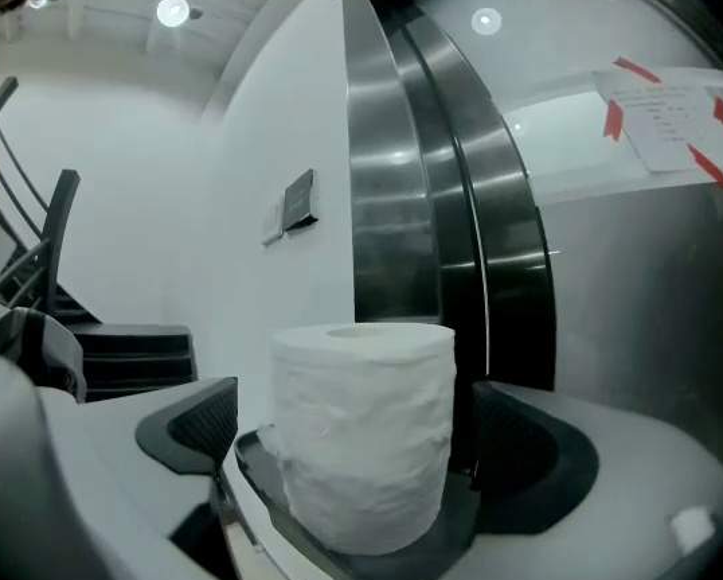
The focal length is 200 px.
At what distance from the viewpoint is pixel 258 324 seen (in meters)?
0.416

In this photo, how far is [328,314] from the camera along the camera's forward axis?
274mm

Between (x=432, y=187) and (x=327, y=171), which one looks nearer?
(x=432, y=187)

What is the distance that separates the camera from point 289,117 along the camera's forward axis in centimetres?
41.4

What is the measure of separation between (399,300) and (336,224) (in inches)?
6.64

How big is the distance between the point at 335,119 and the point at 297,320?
36.1 cm

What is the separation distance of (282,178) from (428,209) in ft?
1.248

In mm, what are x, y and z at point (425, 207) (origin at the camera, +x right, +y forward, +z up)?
(48, 142, 61)

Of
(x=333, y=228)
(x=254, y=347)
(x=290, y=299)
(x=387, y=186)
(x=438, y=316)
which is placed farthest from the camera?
(x=254, y=347)

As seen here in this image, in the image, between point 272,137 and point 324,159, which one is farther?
point 272,137

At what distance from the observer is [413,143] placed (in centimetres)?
14.8

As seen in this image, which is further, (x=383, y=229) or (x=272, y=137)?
(x=272, y=137)

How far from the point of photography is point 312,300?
0.298 metres

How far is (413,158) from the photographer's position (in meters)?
0.148

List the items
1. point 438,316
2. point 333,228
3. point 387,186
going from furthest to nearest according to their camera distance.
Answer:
point 333,228 > point 387,186 > point 438,316

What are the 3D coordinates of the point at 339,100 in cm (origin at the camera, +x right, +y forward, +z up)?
(-3.7, 29.2, 35.2)

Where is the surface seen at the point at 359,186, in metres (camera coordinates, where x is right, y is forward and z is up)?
(-0.001, 0.184, 0.101)

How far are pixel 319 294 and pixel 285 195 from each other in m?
0.215

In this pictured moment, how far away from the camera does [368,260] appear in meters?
0.174

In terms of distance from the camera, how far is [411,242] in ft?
0.488

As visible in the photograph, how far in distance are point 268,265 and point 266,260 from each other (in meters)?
0.015

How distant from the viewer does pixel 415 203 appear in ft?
0.482
